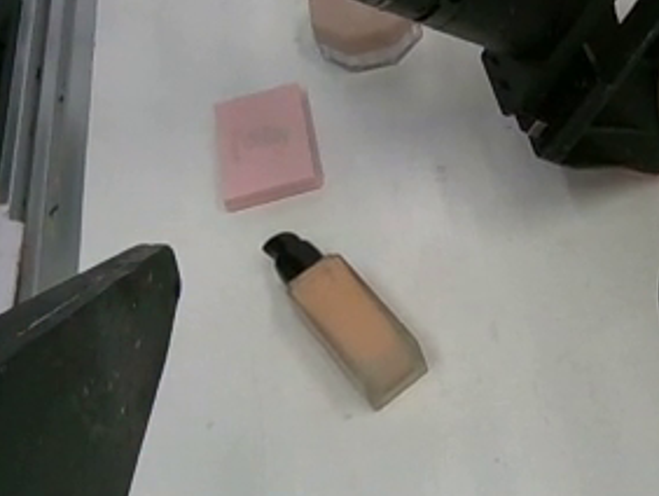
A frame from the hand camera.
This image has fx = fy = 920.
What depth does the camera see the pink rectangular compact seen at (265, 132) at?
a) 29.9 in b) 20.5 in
b) 20.5 in
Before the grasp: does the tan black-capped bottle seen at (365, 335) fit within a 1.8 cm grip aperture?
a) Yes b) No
b) No
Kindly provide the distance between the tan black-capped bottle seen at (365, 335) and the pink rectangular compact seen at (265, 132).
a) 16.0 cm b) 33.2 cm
a) 16.0 cm
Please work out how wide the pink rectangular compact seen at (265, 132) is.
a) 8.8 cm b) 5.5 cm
b) 5.5 cm
